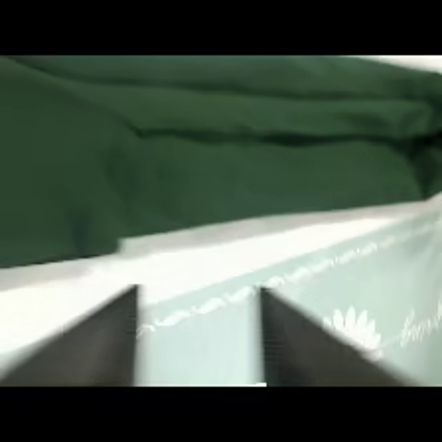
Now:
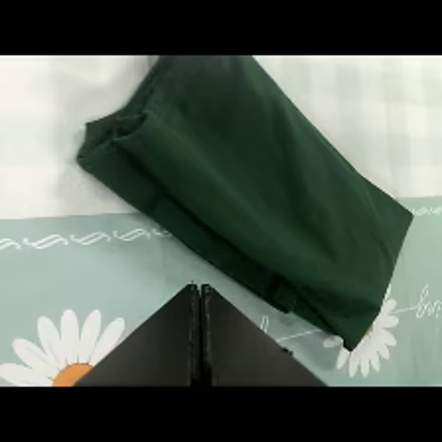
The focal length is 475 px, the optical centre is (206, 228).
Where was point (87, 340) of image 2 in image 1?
out of view
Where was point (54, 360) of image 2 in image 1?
out of view
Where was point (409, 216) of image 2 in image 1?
hidden
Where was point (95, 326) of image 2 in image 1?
out of view
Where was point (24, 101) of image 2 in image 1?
out of view
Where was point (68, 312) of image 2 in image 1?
out of view
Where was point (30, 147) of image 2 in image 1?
out of view
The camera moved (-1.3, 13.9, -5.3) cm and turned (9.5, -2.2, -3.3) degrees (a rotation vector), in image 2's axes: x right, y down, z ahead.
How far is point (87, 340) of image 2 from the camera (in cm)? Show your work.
In image 1: out of view, so can't triangulate
Depth ≈ 36.0 cm
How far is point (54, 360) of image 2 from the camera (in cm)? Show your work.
In image 1: out of view, so can't triangulate
Depth ≈ 34.6 cm
